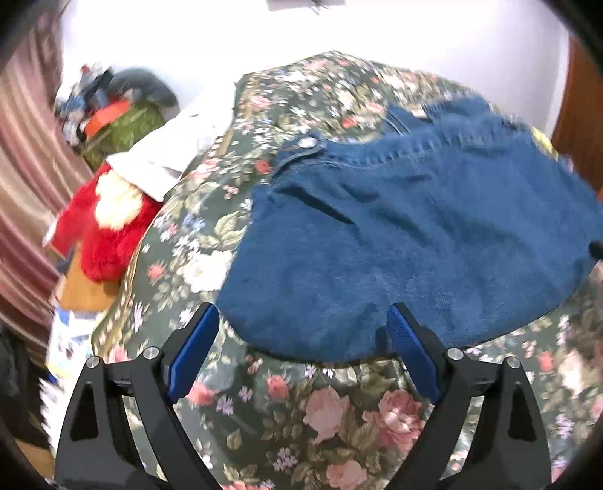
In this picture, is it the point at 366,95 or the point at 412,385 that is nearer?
the point at 412,385

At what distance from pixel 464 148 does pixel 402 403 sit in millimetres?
267

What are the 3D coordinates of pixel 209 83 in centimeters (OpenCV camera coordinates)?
(-57.9, -98.9, 110.8)

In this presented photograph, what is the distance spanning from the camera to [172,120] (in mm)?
514

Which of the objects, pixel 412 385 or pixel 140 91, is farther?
pixel 140 91

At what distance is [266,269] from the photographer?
6.37 inches

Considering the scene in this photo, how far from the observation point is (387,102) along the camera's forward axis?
0.44 metres

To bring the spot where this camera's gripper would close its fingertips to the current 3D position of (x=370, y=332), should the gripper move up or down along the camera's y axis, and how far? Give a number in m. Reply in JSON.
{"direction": "down", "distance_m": 0.028}

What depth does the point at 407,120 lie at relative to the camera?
0.812ft

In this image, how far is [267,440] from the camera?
131 mm

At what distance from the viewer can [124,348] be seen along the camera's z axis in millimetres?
153

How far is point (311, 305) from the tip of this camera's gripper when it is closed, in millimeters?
24

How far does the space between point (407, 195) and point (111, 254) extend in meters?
0.43

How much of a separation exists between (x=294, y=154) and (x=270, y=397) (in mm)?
221

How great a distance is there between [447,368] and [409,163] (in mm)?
215

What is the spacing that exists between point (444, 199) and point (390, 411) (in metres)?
0.20

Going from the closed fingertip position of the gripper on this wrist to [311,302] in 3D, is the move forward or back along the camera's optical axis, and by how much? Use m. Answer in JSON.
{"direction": "forward", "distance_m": 0.023}

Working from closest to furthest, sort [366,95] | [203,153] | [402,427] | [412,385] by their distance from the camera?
[402,427] < [412,385] < [203,153] < [366,95]

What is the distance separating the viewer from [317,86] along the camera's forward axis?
425mm

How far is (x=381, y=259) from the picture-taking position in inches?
7.54

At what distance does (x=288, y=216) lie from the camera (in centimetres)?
21.8

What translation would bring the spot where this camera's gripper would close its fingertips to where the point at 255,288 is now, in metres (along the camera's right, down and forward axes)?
(-0.031, -0.004, 0.020)

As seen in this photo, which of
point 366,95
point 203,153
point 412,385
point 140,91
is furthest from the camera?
point 140,91

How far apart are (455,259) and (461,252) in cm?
1.1

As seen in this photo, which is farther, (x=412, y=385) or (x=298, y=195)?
(x=298, y=195)

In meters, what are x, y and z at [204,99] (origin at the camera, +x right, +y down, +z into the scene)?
(-0.274, -0.403, 0.520)

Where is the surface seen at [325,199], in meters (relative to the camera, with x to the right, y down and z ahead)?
(0.021, -0.041, 0.213)
